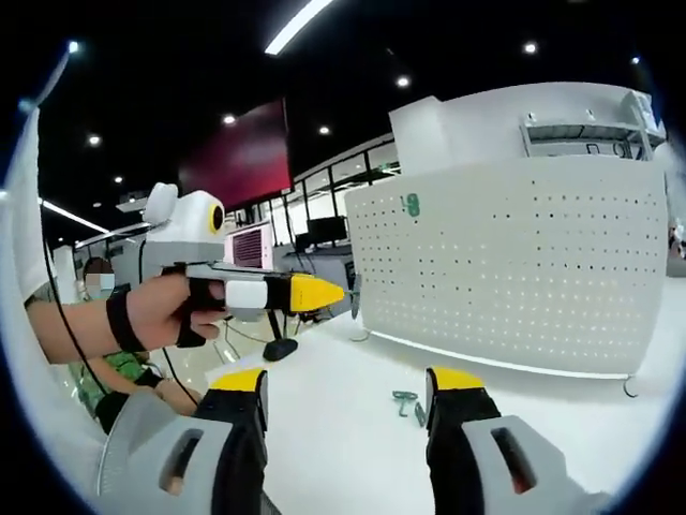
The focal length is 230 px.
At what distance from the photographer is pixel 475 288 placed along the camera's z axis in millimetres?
358

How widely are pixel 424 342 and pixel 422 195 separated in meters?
0.315

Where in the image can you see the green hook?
(354,294)

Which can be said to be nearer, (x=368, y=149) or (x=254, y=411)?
(x=254, y=411)

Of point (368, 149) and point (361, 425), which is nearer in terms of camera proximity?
point (361, 425)

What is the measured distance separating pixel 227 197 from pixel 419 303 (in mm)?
700

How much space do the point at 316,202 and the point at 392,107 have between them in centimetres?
277.8

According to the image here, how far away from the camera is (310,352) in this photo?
1.756 feet

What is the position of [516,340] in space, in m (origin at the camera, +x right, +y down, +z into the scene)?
(0.306, 0.136, 0.309)

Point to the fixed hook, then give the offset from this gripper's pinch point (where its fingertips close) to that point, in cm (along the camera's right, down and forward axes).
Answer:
[412, 205], offset (11.6, -17.2, 29.0)

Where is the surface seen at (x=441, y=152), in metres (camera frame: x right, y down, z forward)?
(1.110, -1.323, 2.266)

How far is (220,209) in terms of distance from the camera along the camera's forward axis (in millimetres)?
183

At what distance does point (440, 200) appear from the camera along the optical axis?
371mm

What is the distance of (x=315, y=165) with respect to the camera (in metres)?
4.670

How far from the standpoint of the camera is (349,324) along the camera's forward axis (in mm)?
668

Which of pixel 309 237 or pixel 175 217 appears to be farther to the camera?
pixel 309 237

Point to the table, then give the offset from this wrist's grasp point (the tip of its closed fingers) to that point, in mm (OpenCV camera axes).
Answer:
(343, 440), offset (-16, 200, 131)

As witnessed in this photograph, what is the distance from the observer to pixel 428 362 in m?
0.418

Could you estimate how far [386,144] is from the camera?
3.527 metres

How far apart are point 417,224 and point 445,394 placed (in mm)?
382

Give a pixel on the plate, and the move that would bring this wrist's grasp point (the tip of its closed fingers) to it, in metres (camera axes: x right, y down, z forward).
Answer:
(515, 268), offset (0.263, -0.050, 0.168)
